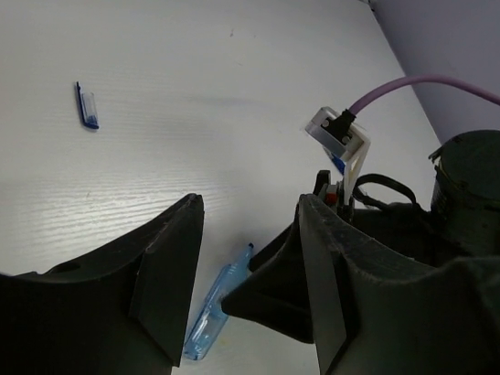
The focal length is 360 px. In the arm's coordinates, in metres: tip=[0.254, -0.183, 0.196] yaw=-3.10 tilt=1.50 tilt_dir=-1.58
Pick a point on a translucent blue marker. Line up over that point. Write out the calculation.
Translucent blue marker: pixel (211, 319)
Going straight down, the gripper lands at: (127, 293)
Offset right in the picture ≈ 0.074 m
Offset up in the picture ≈ -0.012 m
Picture right, in the arm's axes = (cos(yaw), sin(yaw)) = (cos(-3.10), sin(-3.10)) = (-0.999, -0.042)
Picture up, in the arm's axes = (-sin(yaw), cos(yaw)) = (0.042, -0.999)
Move = offset right · picture right + offset up · picture up = 0.074 · (-0.999, -0.042) + (-0.012) · (0.042, -0.999) = (-0.074, 0.009) m
New position = tip + move = (0.254, -0.183) + (-0.074, 0.009) = (0.180, -0.174) m
Length of the move = √((-0.074)² + 0.009²) = 0.075 m
Lined up before the move (within 0.02 m)? 0.075 ≥ 0.02, so no
